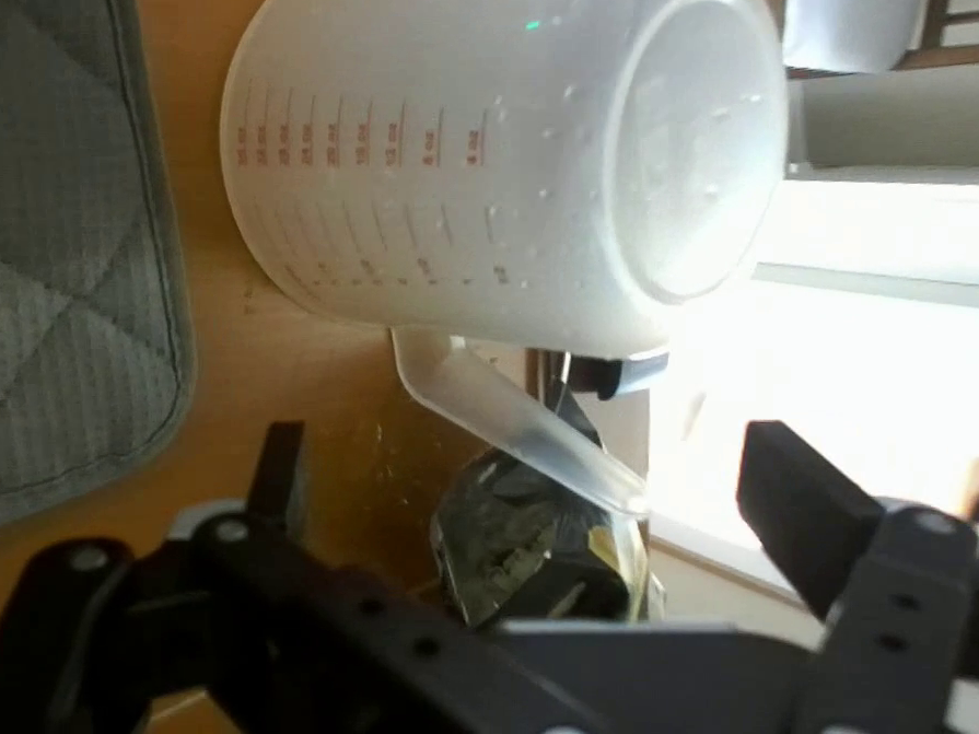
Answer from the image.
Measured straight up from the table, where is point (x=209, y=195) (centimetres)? 0.0 cm.
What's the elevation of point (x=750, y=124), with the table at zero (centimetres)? 12.1 cm.
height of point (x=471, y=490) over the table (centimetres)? 4.2 cm.
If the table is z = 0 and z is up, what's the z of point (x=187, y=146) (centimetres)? 0.0 cm.
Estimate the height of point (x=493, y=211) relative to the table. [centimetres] 9.9 cm.
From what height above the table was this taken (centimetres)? 23.3 cm.
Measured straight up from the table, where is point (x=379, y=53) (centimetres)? 6.3 cm.
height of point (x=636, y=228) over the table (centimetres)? 12.2 cm.
